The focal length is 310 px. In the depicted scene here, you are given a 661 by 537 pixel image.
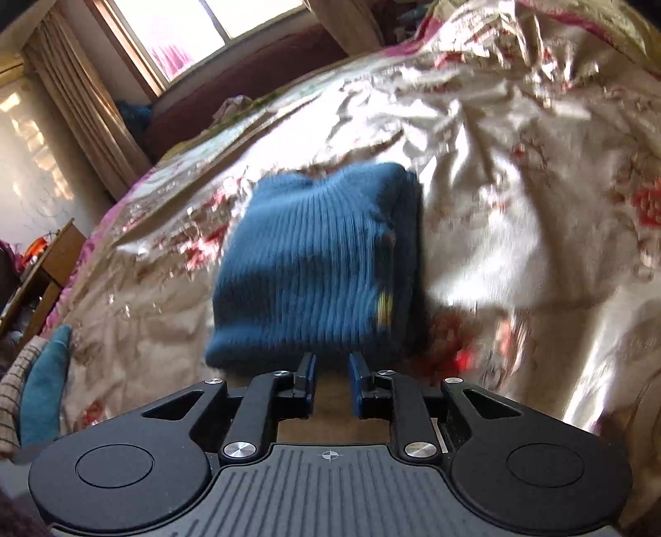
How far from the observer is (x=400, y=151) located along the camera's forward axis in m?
0.333

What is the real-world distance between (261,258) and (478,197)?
19.0cm

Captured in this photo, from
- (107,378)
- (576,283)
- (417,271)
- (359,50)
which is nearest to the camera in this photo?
(576,283)

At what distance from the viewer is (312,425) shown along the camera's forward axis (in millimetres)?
186

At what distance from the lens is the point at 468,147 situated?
10.99 inches

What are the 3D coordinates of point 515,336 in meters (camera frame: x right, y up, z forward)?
(0.097, -0.027, 0.141)

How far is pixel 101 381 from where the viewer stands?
0.323 m

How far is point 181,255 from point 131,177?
6.884 feet

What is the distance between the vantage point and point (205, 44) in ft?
5.540

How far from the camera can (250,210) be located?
31.0cm

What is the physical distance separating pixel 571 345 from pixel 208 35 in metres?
2.680

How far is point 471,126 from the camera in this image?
0.308m

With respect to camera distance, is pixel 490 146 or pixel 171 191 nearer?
pixel 490 146

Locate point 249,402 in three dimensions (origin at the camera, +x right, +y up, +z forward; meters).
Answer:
(-0.022, -0.031, 0.076)

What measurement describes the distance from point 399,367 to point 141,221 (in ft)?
2.189

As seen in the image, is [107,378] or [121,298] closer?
[107,378]

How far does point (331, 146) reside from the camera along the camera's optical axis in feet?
1.423
